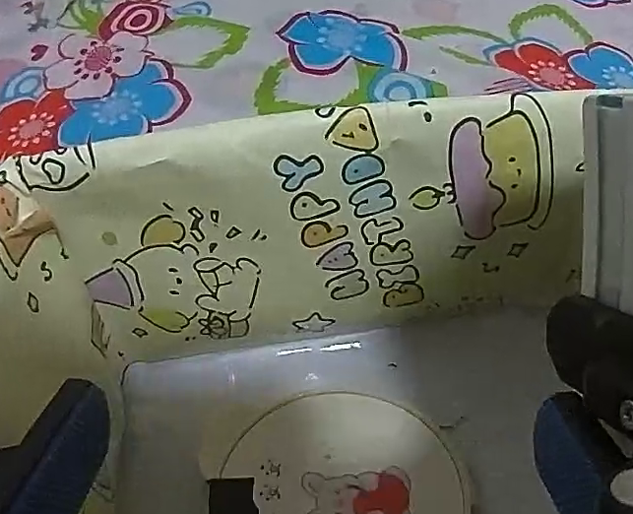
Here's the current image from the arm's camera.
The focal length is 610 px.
**Compute the depth of the point at (552, 48) in camera coordinates. Tell me briefly.**
That's 33.9 cm.

**Which of these two is further from the camera: the point at (502, 186), the point at (26, 62)? Tell me briefly.**
The point at (26, 62), it's more distant.

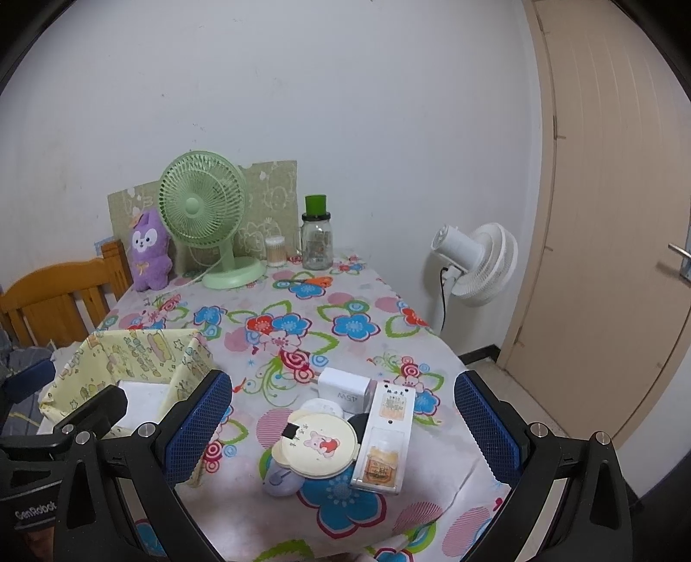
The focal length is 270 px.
**Compute the depth of the point at (416, 177) in camera coordinates. Tell me briefly.**
That's 77.7 cm.

**Which of these two is further from the camera: the point at (482, 238), the point at (431, 269)? Tell me briefly.**
The point at (431, 269), it's more distant.

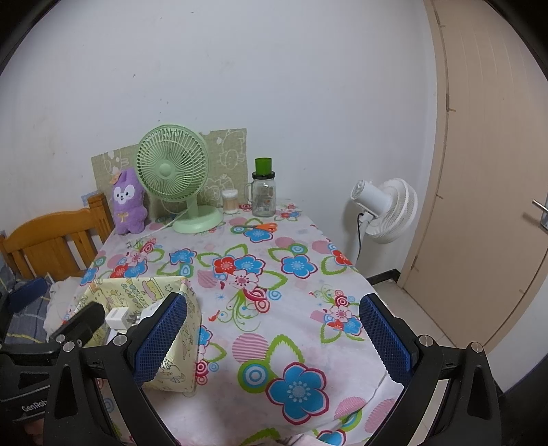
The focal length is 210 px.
**Compute the depth of the point at (233, 400) in camera coordinates. Tell me briefly.**
That's 21.9 cm.

**Which of these two is further from the camera: the point at (223, 186), the point at (446, 268)? Tell me briefly.**
The point at (446, 268), it's more distant.

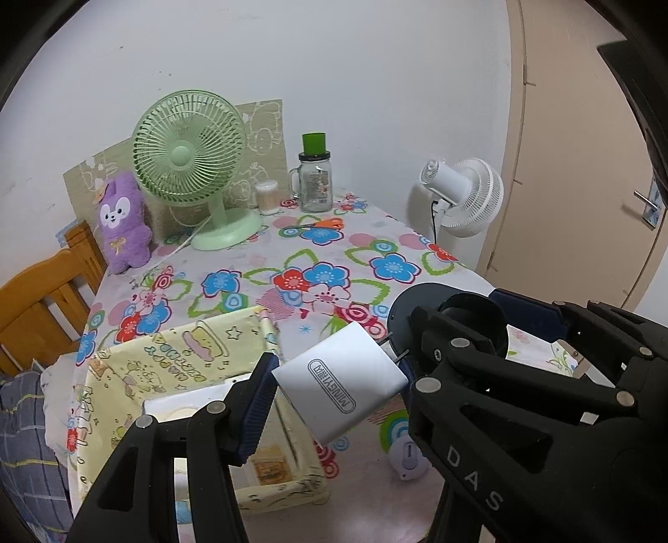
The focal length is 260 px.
**Compute the depth of the point at (303, 409) in camera coordinates. Tell me briefly.**
That's 9.1 cm.

**Which of these two is further from the camera: the point at (449, 339), the point at (244, 435)? Tell me briefly.**
The point at (449, 339), it's more distant.

